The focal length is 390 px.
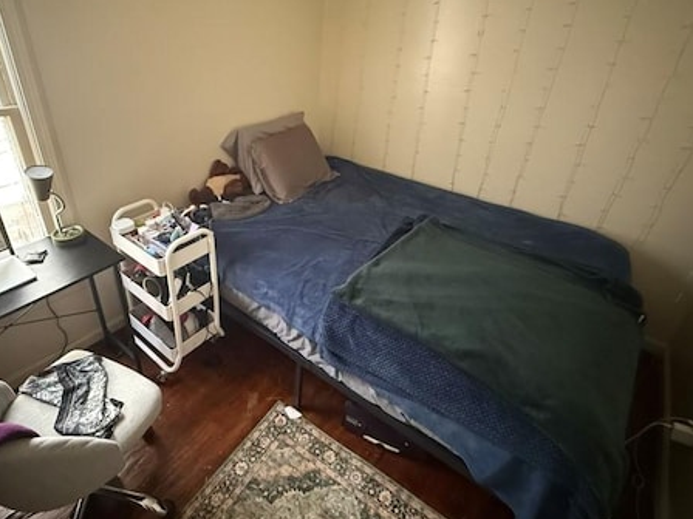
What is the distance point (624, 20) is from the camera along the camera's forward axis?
182cm

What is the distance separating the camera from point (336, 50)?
2.54 metres

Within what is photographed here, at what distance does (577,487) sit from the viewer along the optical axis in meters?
1.15

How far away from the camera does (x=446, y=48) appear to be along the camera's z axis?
2197mm

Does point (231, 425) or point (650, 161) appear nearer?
point (231, 425)

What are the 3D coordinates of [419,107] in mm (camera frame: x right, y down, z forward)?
(434, -952, 2416)

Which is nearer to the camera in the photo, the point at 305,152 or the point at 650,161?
the point at 650,161

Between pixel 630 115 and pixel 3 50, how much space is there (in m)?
2.66

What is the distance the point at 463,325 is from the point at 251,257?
3.05ft

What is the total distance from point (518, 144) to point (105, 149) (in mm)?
2135

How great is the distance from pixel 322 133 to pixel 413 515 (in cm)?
233

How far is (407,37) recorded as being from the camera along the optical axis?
2277mm

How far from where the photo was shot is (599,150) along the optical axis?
6.89ft

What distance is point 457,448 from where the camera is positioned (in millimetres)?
1310

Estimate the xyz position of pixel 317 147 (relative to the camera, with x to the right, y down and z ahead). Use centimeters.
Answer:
(-20, -75, 252)

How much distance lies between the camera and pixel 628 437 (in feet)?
6.35

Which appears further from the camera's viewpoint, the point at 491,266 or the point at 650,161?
the point at 650,161

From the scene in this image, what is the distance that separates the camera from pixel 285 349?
172 centimetres

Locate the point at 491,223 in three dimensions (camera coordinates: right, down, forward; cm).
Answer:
(76, -22, 226)

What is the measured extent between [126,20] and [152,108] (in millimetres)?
392

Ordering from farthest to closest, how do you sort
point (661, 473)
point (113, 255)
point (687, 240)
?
point (687, 240) → point (661, 473) → point (113, 255)

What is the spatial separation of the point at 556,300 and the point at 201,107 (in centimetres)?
184

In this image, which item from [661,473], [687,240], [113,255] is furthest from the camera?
[687,240]
